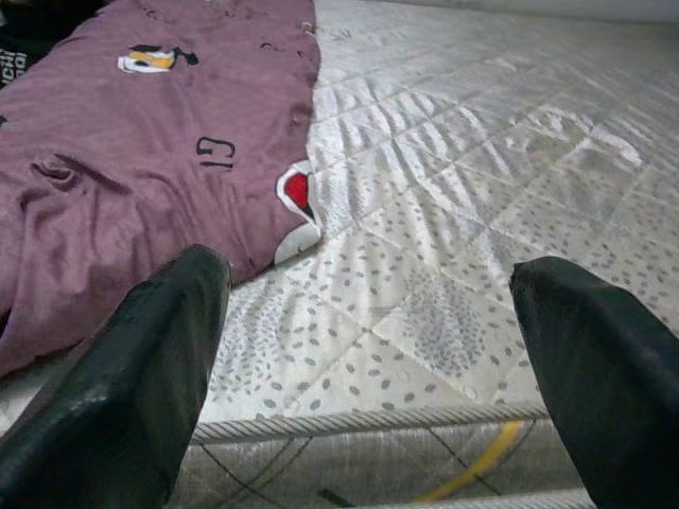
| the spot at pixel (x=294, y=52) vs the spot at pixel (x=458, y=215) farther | the spot at pixel (x=294, y=52) |
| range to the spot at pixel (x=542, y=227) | 47.0 centimeters |
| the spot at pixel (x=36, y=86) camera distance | 58.9 centimeters |
